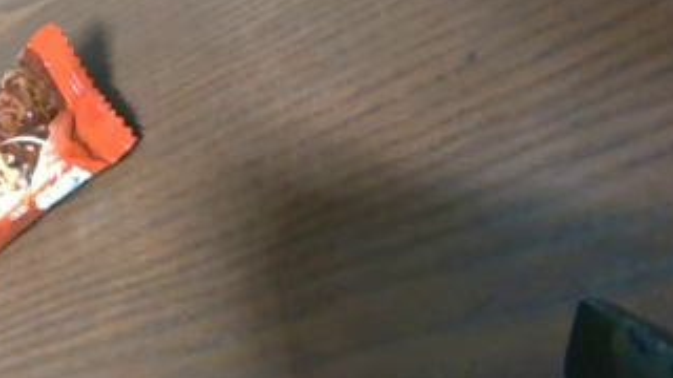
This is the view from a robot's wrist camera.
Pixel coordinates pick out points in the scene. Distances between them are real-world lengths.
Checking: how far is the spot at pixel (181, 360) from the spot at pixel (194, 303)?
1.4 cm

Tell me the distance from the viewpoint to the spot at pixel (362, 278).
15.9 cm

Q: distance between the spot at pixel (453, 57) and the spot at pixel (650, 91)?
4.2 cm

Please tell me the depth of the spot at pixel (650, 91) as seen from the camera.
15.1 cm

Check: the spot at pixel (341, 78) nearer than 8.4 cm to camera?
no

